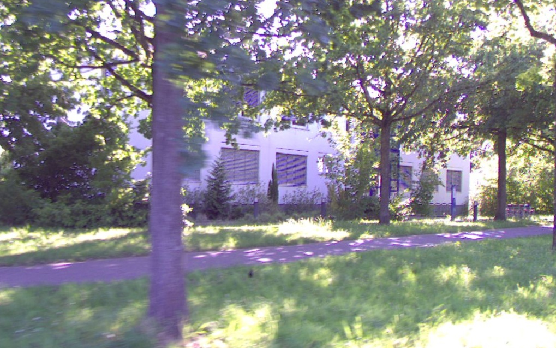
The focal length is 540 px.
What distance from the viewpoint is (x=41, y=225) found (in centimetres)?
1564

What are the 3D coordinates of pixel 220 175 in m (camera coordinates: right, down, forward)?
(-2.73, 0.06, 25.31)

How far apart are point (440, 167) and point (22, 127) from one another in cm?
2741

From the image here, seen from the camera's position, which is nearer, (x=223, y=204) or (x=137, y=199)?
(x=137, y=199)

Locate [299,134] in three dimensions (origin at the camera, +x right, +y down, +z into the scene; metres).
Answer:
(1.16, -2.19, 32.06)

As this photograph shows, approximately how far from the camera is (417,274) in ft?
31.8

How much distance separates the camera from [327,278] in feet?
28.3

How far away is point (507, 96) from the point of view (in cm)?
2632

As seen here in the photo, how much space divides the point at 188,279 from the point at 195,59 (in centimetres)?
482

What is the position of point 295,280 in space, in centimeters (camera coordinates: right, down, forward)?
(24, 151, 812)

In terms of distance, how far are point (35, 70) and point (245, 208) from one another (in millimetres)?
16953

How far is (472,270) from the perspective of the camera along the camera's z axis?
1008cm

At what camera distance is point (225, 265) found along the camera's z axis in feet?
30.9

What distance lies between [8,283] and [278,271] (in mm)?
3986

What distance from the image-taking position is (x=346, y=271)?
9.46 m

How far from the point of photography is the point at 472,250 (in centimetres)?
1300

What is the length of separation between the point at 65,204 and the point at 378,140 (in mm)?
16979

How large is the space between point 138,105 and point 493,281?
14128 mm

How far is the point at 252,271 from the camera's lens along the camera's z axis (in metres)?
9.03

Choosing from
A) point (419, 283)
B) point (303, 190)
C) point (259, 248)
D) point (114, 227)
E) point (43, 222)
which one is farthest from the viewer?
point (303, 190)

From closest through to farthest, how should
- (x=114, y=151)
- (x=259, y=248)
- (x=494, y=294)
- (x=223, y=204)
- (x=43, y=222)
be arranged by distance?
(x=494, y=294) < (x=259, y=248) < (x=43, y=222) < (x=114, y=151) < (x=223, y=204)

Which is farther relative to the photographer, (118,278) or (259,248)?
(259,248)
